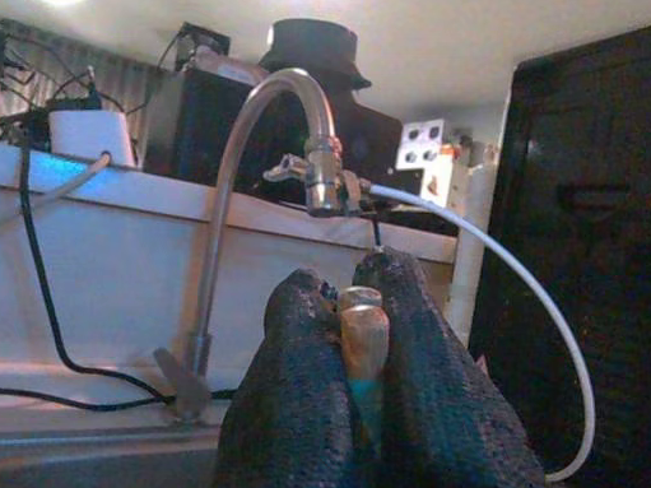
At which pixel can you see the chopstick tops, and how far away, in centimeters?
(362, 324), 7.4 centimeters

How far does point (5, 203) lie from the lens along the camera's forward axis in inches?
17.18

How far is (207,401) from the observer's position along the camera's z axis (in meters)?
0.47

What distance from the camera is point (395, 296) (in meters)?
0.08

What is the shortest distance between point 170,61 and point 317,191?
0.51 meters

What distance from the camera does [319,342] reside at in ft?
0.24

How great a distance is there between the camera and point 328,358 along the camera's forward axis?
0.229 ft

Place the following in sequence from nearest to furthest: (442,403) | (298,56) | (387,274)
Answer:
(442,403) → (387,274) → (298,56)

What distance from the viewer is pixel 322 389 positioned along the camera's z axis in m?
0.07

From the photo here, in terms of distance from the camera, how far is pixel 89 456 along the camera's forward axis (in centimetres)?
40.5

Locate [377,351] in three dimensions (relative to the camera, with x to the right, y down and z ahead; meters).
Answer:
(0.007, 0.015, 0.073)

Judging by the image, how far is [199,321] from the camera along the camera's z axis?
48.9 centimetres

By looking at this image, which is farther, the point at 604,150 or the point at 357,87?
the point at 357,87

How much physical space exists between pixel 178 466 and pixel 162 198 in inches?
9.66

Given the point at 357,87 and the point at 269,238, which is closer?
the point at 269,238

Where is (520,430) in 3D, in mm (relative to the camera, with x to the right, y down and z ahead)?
(24, 23, 63)

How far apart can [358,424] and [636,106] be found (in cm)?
50.2

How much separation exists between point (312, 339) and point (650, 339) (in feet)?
1.54
